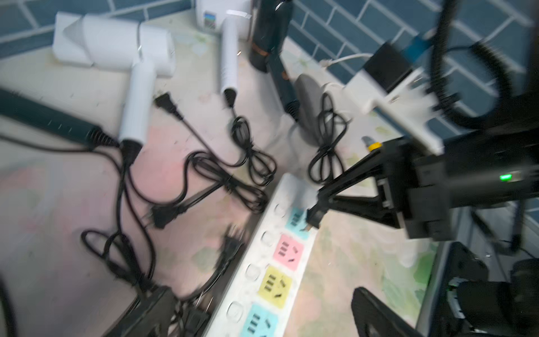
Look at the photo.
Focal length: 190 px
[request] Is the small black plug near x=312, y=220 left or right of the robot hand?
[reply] right
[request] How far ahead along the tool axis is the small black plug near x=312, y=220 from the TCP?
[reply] 119 millimeters
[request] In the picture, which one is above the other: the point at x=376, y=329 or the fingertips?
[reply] the fingertips
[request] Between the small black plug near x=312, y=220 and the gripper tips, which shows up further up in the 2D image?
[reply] the small black plug near x=312, y=220
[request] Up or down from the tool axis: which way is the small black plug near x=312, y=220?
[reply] down
